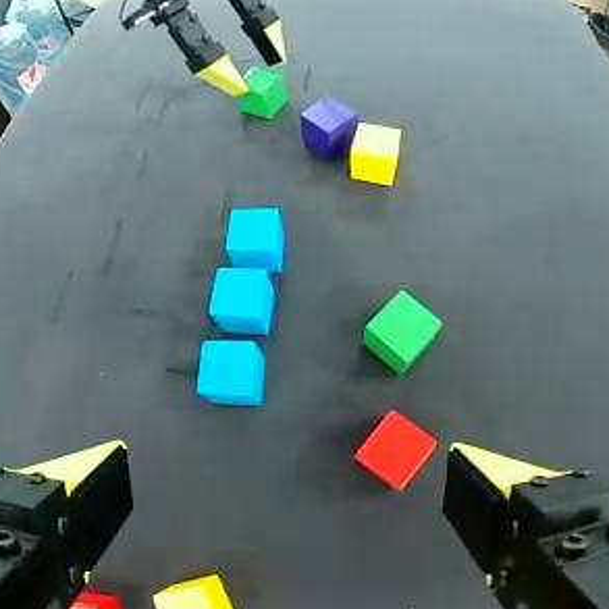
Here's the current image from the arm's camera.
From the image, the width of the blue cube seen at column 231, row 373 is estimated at 1.4 in.
